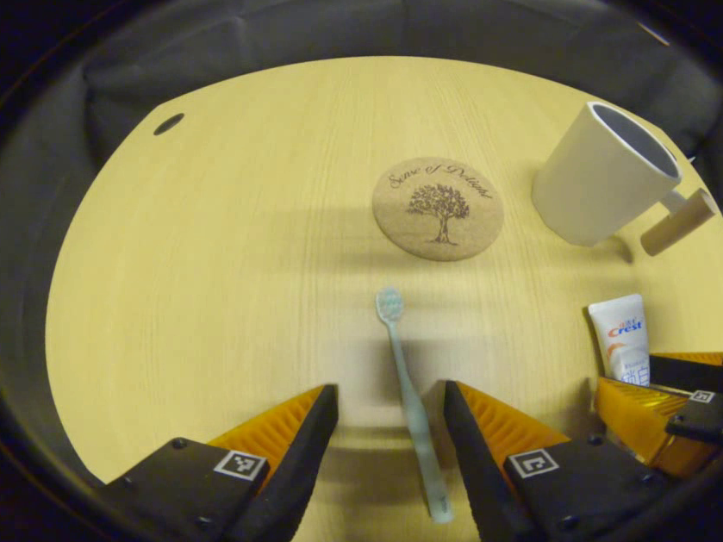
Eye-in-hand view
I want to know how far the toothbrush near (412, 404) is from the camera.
~131mm.
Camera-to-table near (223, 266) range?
~173mm.
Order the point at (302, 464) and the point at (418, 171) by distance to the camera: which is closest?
The point at (302, 464).
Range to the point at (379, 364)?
~145mm.
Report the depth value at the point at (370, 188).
~187mm.
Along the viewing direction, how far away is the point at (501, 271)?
~157mm.
